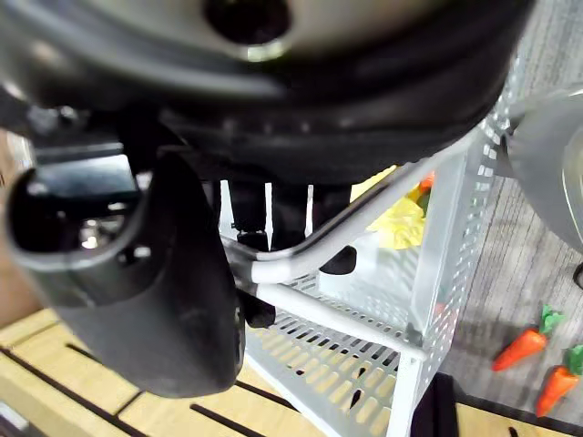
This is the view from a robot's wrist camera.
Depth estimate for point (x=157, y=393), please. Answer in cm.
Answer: approximately 6.9 centimetres
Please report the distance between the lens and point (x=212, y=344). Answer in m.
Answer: approximately 0.061 metres
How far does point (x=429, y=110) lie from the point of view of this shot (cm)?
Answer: approximately 5.1 centimetres
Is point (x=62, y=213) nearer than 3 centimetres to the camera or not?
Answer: no
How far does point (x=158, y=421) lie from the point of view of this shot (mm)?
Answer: approximately 472 millimetres
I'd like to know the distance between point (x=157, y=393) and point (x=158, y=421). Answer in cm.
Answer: approximately 54.3 centimetres
